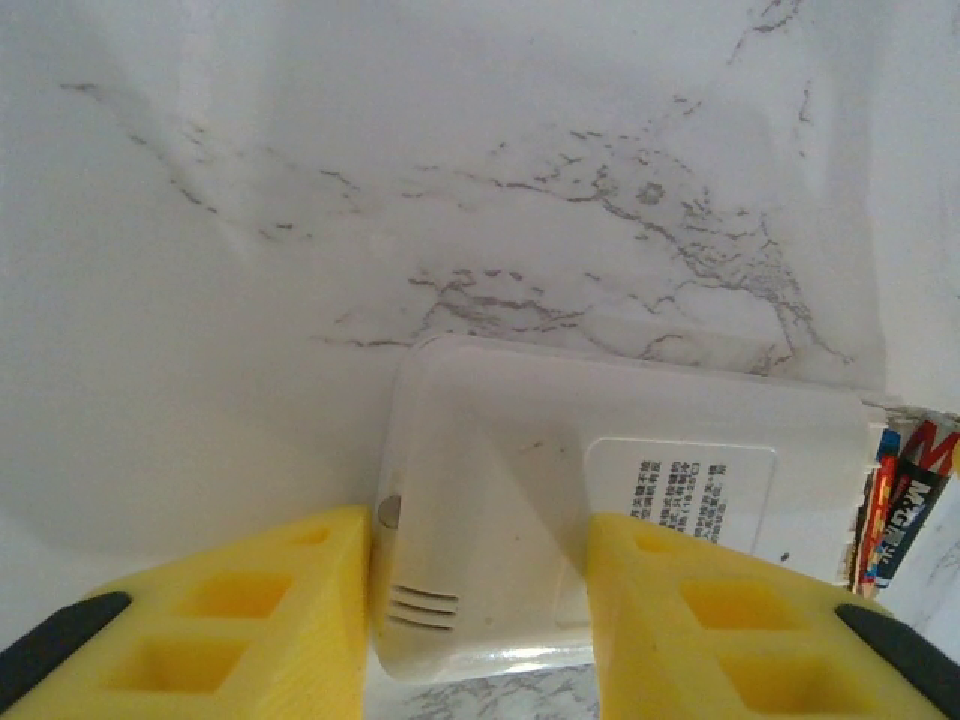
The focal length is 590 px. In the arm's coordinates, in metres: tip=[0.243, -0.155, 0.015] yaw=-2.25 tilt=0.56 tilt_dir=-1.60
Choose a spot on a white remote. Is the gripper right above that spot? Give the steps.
White remote: at (600, 428)
Where the gripper would land: (483, 540)
Gap right in the picture ≈ 0.013 m
Gap up in the picture ≈ 0.020 m
Picture right, in the arm's axes = (cos(yaw), sin(yaw)) = (cos(-2.25), sin(-2.25)) = (-0.628, -0.778)
Picture up, in the arm's axes = (-sin(yaw), cos(yaw)) = (0.778, -0.628)
Move = gap right · picture right + gap up · picture up = 0.013 · (-0.628, -0.778) + 0.020 · (0.778, -0.628) = (0.007, -0.023) m
Goal = tip + move = (0.243, -0.155) + (0.007, -0.023) = (0.250, -0.178) m
Length of the move = √(0.007² + (-0.023)²) = 0.024 m
Lined up (within 0.02 m)? 0.024 ≥ 0.02, so no
